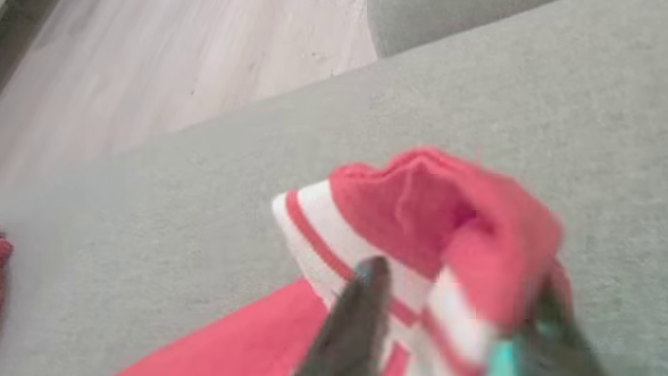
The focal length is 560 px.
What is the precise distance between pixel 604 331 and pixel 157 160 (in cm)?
32.3

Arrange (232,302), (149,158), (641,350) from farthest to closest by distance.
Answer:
1. (149,158)
2. (232,302)
3. (641,350)

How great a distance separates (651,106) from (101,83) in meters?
1.616

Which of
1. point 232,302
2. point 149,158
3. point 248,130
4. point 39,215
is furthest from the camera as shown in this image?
point 39,215

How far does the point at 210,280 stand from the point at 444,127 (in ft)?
0.440

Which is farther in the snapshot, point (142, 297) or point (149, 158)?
point (149, 158)

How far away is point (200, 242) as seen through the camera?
309 millimetres

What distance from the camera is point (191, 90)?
1314 millimetres

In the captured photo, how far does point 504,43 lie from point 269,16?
1.083m

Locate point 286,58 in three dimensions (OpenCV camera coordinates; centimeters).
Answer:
(-8.7, -25.2, 115.4)

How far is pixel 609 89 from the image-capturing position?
21.0 centimetres

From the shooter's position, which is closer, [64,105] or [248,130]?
[248,130]

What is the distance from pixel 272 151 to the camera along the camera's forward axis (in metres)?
0.328

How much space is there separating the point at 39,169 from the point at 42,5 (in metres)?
1.147

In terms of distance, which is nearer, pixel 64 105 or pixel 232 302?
pixel 232 302

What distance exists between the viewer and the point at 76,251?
0.387 m

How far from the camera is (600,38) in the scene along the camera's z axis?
0.769ft

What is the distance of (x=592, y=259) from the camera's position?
171 mm

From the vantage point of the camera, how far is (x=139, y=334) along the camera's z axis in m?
0.293

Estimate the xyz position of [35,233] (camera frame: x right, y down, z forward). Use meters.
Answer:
(-0.210, 0.034, 0.443)

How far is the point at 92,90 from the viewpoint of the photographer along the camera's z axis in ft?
5.355

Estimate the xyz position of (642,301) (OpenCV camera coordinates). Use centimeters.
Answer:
(9.3, 3.4, 15.4)
